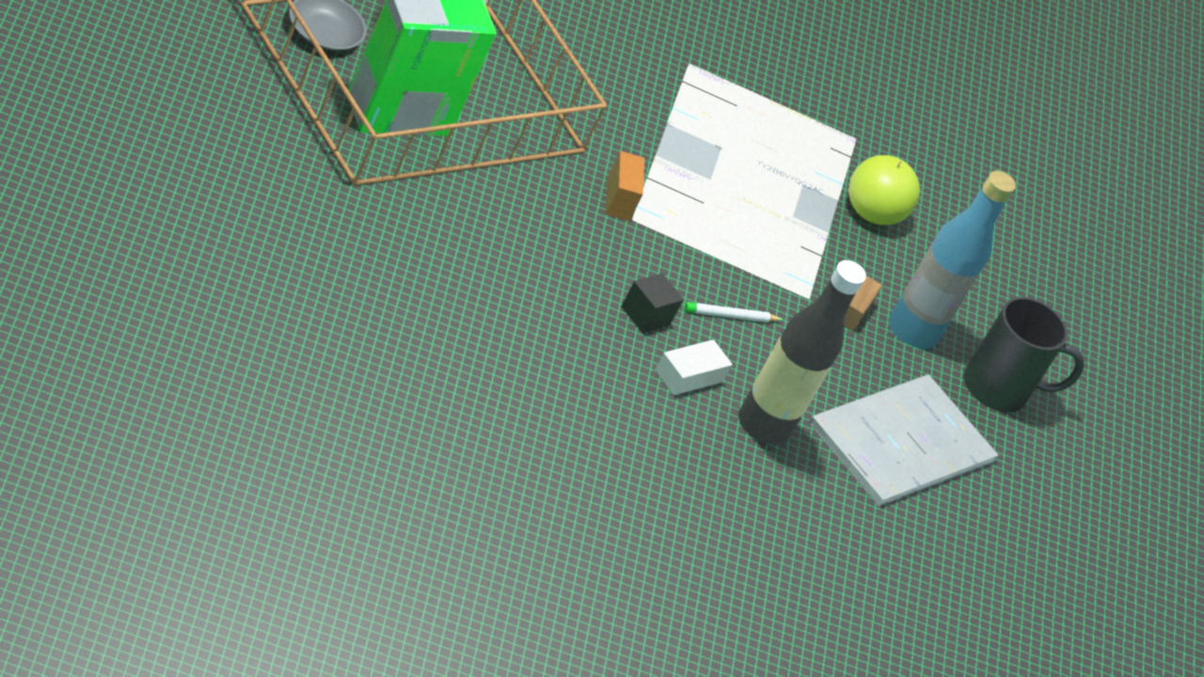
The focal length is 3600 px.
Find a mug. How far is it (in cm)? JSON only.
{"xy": [1020, 355], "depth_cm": 382.3}
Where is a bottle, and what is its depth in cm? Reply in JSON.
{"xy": [950, 267], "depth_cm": 382.3}
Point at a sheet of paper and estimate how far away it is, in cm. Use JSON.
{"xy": [746, 181], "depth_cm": 399.7}
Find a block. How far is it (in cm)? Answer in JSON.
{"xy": [625, 186], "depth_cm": 385.0}
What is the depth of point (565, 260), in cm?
380.0
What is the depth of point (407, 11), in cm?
374.2
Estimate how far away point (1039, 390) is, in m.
3.93
